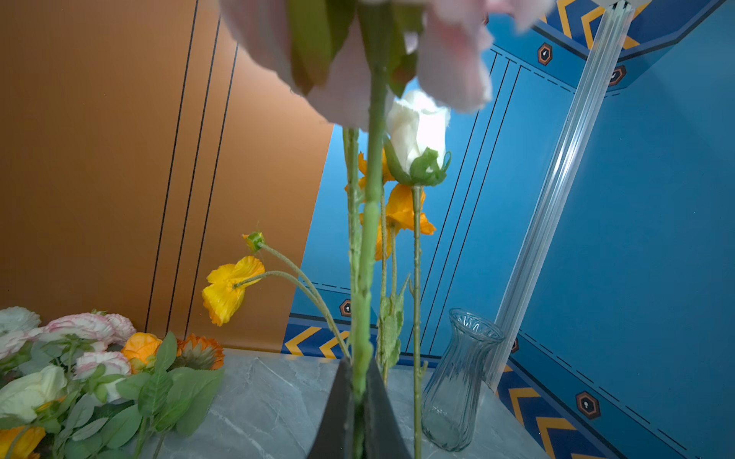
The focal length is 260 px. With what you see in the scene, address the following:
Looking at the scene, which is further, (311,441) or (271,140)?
(271,140)

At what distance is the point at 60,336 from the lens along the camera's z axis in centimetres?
35.7

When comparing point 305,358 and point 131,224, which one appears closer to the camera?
point 131,224

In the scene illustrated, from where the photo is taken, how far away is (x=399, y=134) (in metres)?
0.171

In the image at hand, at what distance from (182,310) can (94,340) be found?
15.8 cm

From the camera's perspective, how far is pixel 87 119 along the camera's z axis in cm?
44.1

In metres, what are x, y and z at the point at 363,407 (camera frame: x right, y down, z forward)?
(0.002, 0.048, 0.072)

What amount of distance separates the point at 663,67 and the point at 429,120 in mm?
729

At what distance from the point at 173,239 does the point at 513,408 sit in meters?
0.898

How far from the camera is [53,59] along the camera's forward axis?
1.369 ft

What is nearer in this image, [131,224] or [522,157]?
[131,224]

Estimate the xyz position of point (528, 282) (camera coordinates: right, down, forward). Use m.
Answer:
(0.460, 0.145, 0.694)

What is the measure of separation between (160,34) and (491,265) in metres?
0.858

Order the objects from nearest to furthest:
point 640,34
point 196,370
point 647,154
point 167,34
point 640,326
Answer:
1. point 196,370
2. point 167,34
3. point 640,326
4. point 647,154
5. point 640,34

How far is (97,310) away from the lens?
50.0 centimetres

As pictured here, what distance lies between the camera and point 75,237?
46.9 cm

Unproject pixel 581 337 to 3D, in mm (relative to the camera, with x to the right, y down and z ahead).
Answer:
(496, 234, 569)

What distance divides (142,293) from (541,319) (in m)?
0.917

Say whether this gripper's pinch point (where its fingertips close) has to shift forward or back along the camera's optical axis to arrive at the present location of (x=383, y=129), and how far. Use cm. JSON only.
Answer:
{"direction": "back", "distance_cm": 2.9}

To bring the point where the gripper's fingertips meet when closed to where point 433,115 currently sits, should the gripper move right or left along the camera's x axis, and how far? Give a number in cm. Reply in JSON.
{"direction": "right", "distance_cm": 5.1}

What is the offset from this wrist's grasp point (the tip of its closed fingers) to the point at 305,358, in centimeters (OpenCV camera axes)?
(-11.9, 23.3, 49.0)

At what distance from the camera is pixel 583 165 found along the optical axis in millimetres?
639

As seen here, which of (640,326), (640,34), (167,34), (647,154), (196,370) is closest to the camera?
(196,370)

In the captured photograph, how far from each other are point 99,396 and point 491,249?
32.16 inches

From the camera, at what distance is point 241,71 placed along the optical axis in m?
0.478

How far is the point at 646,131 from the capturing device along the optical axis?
535 millimetres

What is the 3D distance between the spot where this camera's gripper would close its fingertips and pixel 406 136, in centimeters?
13.4
